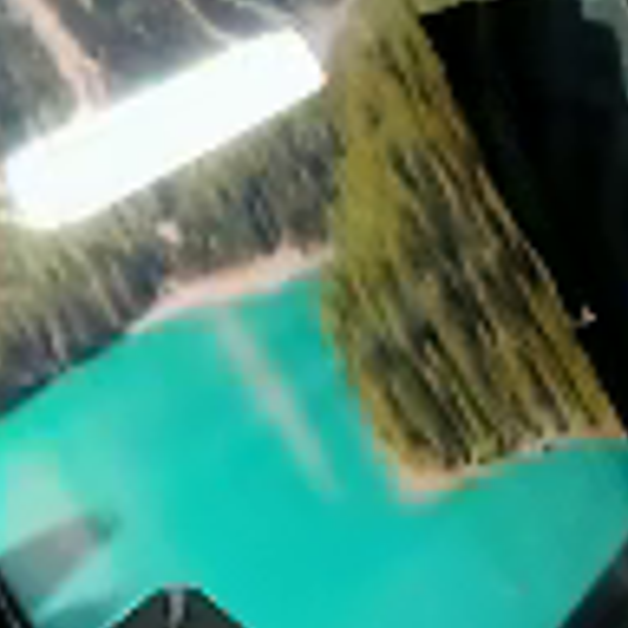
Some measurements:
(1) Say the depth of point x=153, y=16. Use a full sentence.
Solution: From where the picture was taken, point x=153, y=16 is about 83.1 cm away.
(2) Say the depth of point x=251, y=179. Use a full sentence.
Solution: From where the picture was taken, point x=251, y=179 is about 83.7 cm away.
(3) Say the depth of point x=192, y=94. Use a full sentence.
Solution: From where the picture was taken, point x=192, y=94 is about 83.0 cm away.
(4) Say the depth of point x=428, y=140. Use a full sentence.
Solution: From where the picture was taken, point x=428, y=140 is about 96.4 cm away.
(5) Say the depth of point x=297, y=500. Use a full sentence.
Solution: From where the picture was taken, point x=297, y=500 is about 77.3 cm away.
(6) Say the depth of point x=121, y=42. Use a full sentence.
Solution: From where the picture was taken, point x=121, y=42 is about 80.6 cm away.
